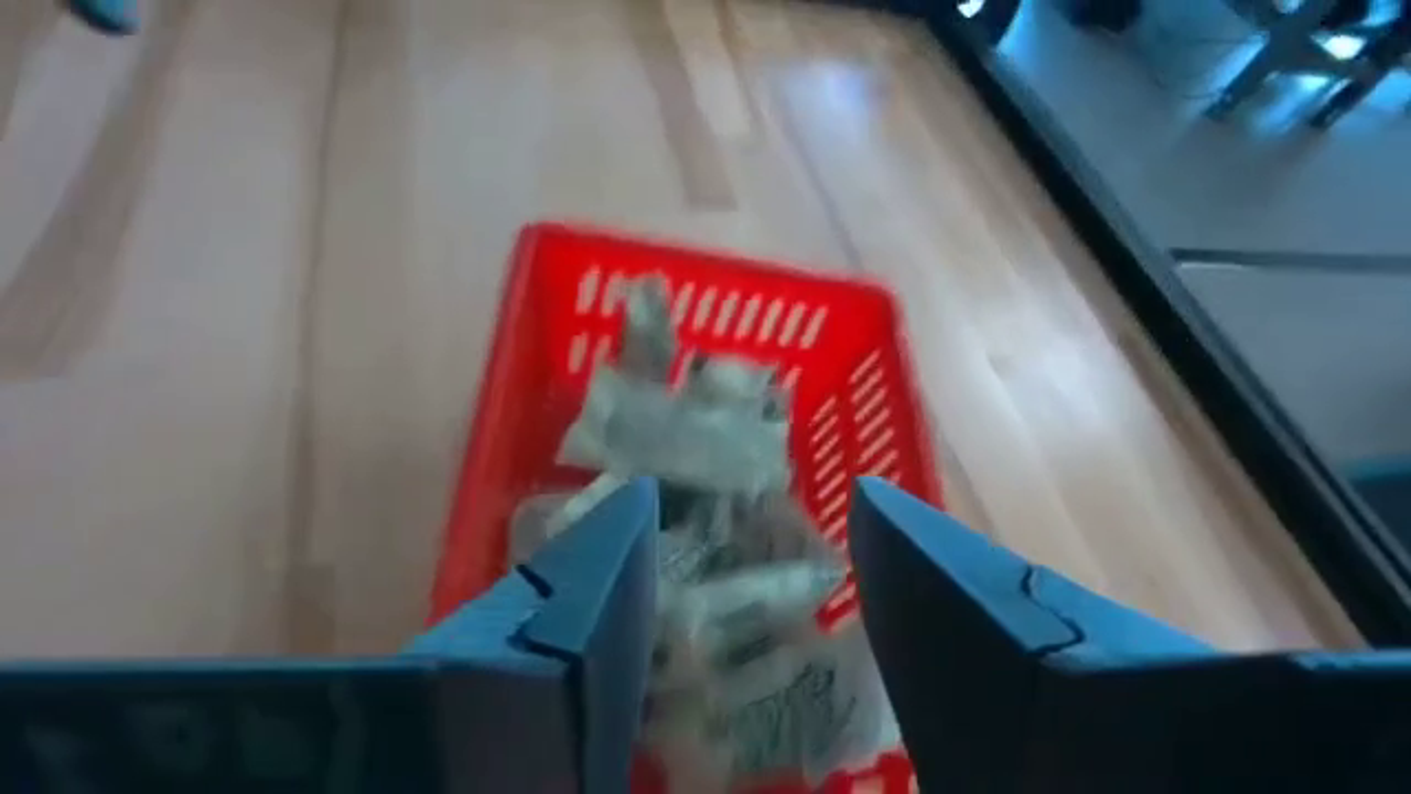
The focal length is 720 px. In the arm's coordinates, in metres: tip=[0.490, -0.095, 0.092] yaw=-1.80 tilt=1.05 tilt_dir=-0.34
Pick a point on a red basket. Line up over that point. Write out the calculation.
Red basket: at (781, 316)
Going straight down, the gripper lands at: (693, 659)
Offset right in the picture: about 0.024 m
Offset up in the picture: about 0.101 m
Picture right, in the arm's axes = (cos(yaw), sin(yaw)) = (cos(-1.80), sin(-1.80)) = (-0.227, -0.974)
Picture up, in the arm's axes = (-sin(yaw), cos(yaw)) = (0.974, -0.227)
Move = offset right * picture right + offset up * picture up = 0.024 * (-0.227, -0.974) + 0.101 * (0.974, -0.227) = (0.093, -0.046) m
New position = tip + move = (0.490, -0.095) + (0.093, -0.046) = (0.583, -0.141) m
Length of the move = sqrt(0.093^2 + (-0.046)^2) = 0.104 m
Lined up already (within 0.02 m)? 0.104 >= 0.02, so no
